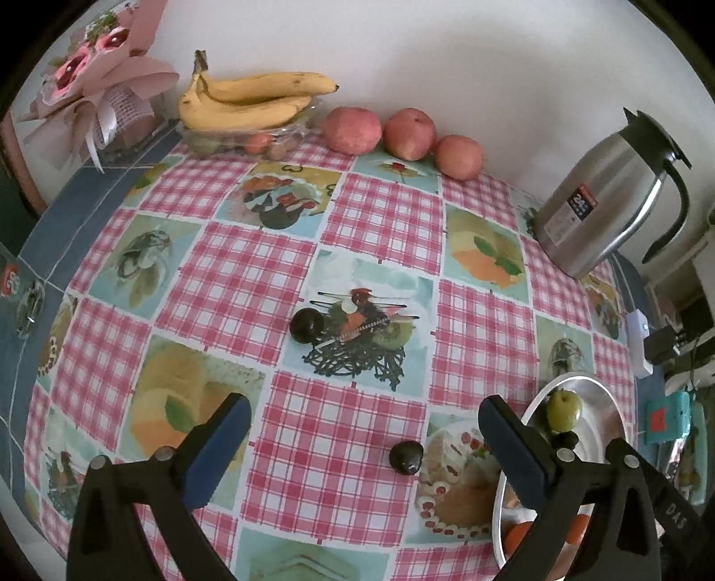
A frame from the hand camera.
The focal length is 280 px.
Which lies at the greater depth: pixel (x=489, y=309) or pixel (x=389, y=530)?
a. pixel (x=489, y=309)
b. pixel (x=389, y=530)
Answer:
a.
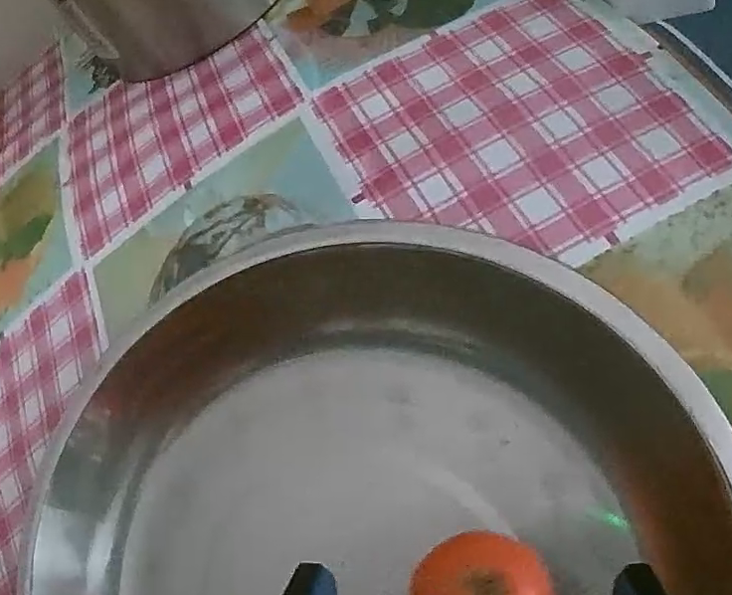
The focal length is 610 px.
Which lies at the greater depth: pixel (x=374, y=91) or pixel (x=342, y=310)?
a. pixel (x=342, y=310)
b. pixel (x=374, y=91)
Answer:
b.
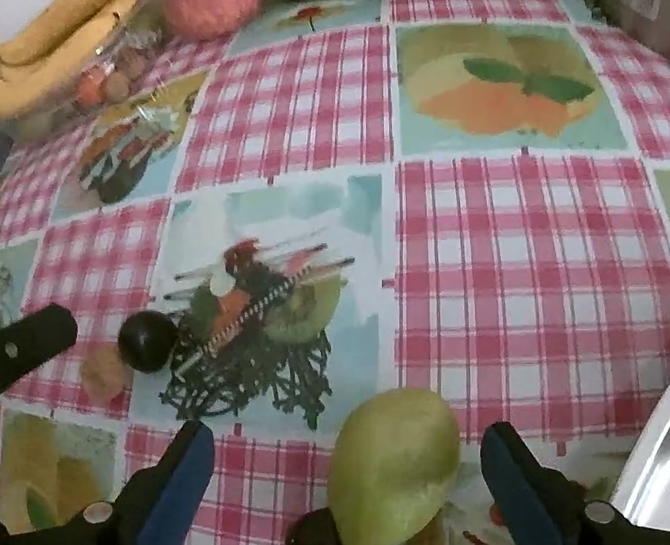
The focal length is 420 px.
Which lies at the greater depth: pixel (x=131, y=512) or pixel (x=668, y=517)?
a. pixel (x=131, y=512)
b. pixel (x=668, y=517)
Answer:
b.
